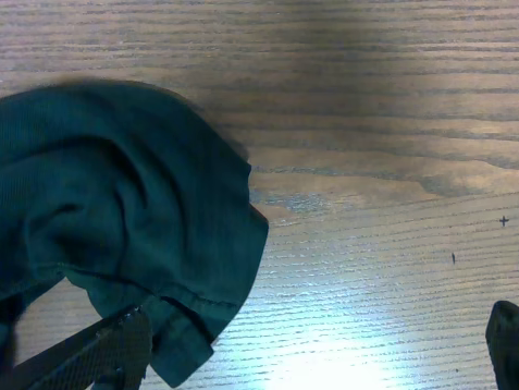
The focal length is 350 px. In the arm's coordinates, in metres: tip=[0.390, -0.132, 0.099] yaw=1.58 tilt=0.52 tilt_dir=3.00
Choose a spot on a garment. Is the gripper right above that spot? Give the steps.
Garment: at (104, 180)
Where the gripper would land: (293, 266)
Error right in the picture ≈ -0.093 m
Error up in the picture ≈ 0.045 m
Picture right, in the arm's axes = (cos(yaw), sin(yaw)) = (cos(1.58), sin(1.58)) = (-0.009, 1.000)
Picture up, in the arm's axes = (-sin(yaw), cos(yaw)) = (-1.000, -0.009)
Move = error right * picture right + error up * picture up = -0.093 * (-0.009, 1.000) + 0.045 * (-1.000, -0.009) = (-0.044, -0.093) m
Target = tip + move = (0.390, -0.132) + (-0.044, -0.093) = (0.346, -0.225) m
Length of the move = sqrt((-0.044)^2 + (-0.093)^2) = 0.103 m
Lined up (within 0.02 m)? 0.103 >= 0.02, so no
